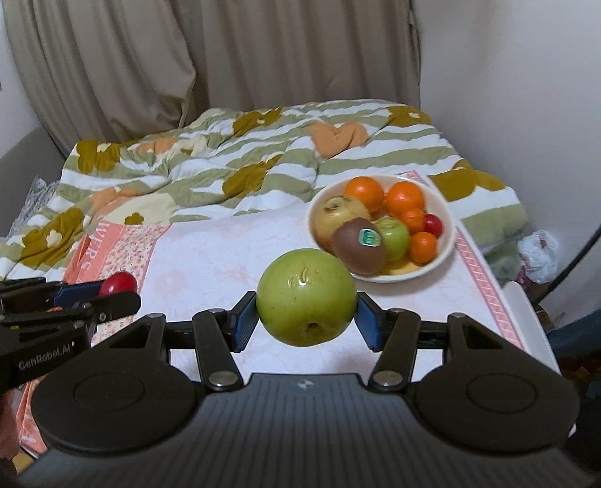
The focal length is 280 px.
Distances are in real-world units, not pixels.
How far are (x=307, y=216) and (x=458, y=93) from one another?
980 mm

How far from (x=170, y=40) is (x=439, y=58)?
47.20 inches

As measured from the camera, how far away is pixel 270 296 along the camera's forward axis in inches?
4.83

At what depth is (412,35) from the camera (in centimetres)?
102.7

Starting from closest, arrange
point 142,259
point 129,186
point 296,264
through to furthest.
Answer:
point 296,264, point 142,259, point 129,186

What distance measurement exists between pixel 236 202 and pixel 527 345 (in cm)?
75.6

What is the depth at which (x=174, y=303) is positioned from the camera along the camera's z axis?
13.22 inches

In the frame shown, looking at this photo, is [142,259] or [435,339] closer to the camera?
[435,339]

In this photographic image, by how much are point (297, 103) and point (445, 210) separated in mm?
1251

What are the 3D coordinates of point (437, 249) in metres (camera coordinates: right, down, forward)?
(0.159, 0.022, 0.309)

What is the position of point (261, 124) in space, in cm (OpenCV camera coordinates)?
(-18.7, -47.4, 117.5)

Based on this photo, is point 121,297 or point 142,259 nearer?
point 121,297

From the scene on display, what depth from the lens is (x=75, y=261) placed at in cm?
38.8

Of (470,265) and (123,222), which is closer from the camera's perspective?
(470,265)

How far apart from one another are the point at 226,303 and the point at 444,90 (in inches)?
47.35

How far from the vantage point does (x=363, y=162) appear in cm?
85.3

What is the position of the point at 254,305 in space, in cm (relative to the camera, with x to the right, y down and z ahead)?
(-2.4, 3.5, 13.0)

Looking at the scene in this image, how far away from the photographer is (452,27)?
76.0 cm

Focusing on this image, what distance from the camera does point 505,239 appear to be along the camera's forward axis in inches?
20.29

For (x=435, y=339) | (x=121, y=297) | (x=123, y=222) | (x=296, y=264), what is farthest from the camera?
(x=123, y=222)

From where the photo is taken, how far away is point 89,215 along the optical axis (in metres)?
0.813

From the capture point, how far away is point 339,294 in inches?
4.72

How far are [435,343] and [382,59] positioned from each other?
5.016 feet
